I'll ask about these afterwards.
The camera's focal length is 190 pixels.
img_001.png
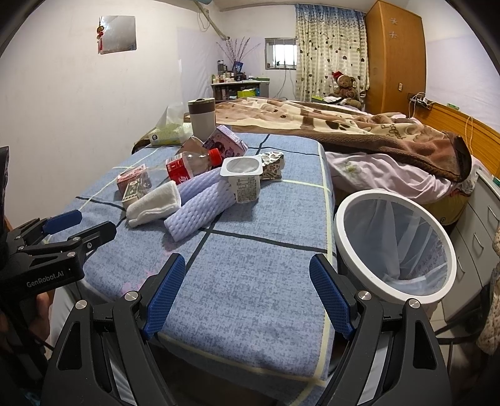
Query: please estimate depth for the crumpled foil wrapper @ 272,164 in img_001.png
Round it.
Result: 35 cm
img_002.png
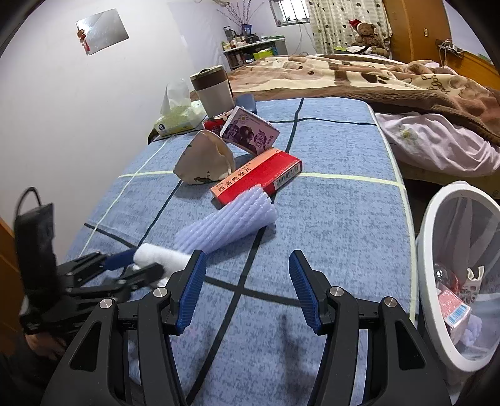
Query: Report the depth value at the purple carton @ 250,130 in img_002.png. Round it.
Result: 25 cm
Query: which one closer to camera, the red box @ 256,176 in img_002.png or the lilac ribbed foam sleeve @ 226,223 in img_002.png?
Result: the lilac ribbed foam sleeve
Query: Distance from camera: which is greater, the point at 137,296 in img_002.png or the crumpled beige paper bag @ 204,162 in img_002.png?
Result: the crumpled beige paper bag @ 204,162 in img_002.png
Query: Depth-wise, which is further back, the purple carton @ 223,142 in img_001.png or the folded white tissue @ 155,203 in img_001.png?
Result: the purple carton
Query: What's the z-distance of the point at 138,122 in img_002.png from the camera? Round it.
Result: 123 cm
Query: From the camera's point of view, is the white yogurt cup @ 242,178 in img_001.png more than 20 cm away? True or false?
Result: true
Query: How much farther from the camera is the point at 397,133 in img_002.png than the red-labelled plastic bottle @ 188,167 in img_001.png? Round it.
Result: 7 cm
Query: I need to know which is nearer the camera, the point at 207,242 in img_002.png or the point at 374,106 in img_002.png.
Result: the point at 207,242 in img_002.png
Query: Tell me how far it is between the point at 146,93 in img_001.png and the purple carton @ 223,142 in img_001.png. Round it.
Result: 163 cm
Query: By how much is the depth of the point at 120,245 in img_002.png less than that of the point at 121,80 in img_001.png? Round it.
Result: 81 cm
